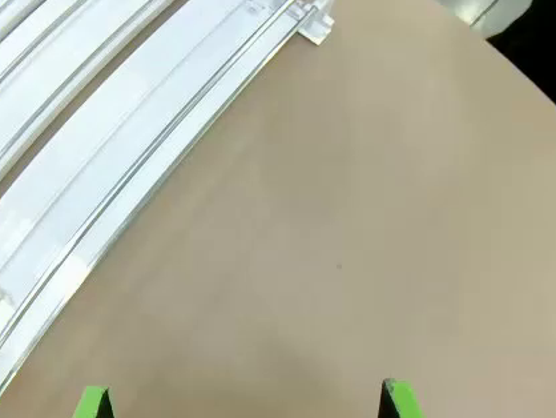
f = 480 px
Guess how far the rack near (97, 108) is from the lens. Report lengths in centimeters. Approximately 25.7 centimeters.
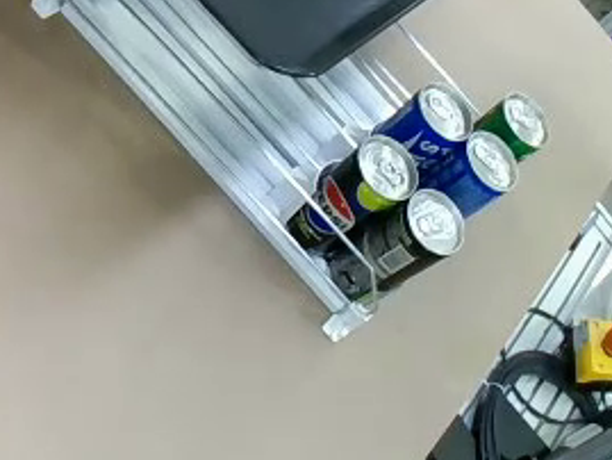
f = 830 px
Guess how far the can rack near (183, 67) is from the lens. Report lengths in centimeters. Approximately 69.4 centimeters.
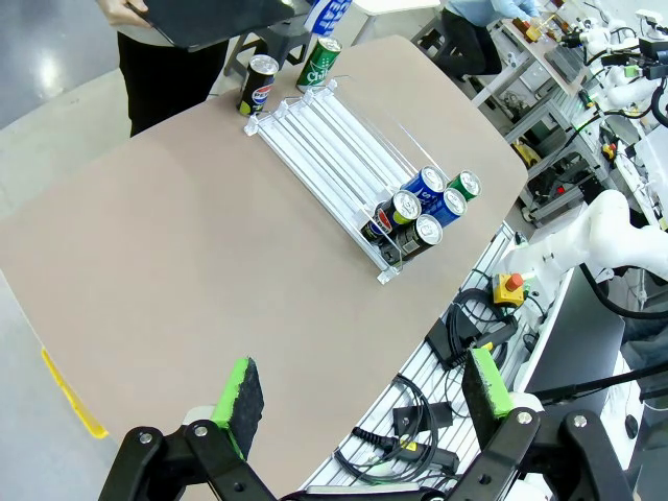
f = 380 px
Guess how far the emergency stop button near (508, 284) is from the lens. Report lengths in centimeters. Approximately 91.2 centimeters.
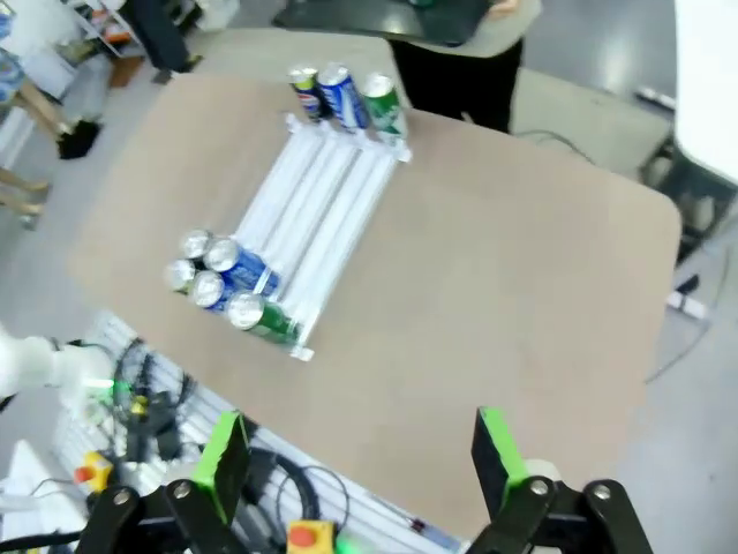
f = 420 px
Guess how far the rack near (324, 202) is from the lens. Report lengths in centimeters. Approximately 68.7 centimeters.
